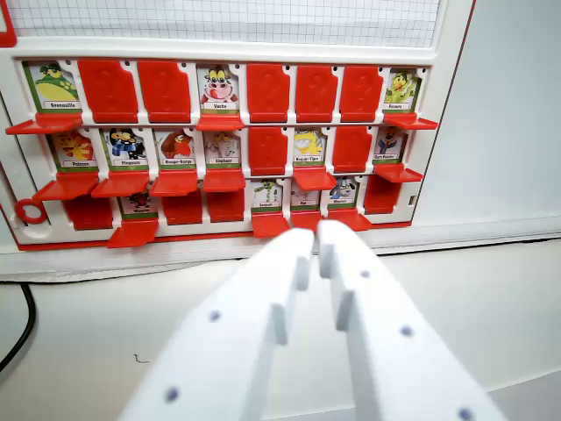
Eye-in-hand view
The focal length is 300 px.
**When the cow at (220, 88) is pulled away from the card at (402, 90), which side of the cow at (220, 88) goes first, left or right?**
Left

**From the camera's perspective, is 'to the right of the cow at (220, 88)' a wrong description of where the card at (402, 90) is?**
No

